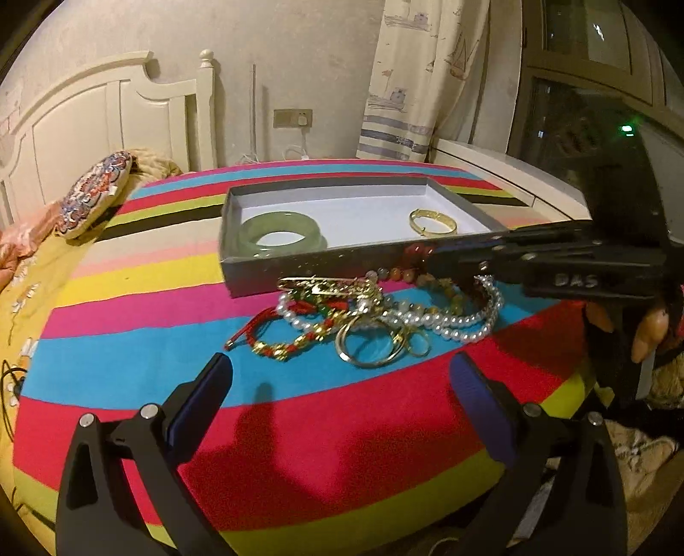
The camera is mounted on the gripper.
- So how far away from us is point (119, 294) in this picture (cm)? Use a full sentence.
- Seen from the camera, point (119, 294) lies at a depth of 17.7 cm.
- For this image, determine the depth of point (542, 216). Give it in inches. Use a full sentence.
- Point (542, 216) has a depth from the camera of 16.9 in.
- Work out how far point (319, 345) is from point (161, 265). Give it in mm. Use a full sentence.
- Point (161, 265) lies at a distance from point (319, 345) of about 179 mm.
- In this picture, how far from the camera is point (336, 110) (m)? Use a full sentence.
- The z-distance from the camera to point (336, 110) is 1.041 m.
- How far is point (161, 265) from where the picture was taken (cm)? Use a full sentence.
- From the lens, point (161, 265) is about 21.4 cm away.
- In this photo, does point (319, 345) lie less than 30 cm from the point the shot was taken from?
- Yep
